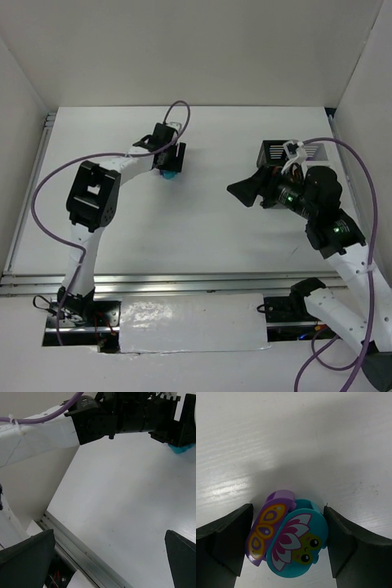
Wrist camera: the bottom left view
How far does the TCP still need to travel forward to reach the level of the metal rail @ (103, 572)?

12.0 cm or so.

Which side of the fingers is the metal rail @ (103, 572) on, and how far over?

Should be 3.1 cm to the left.

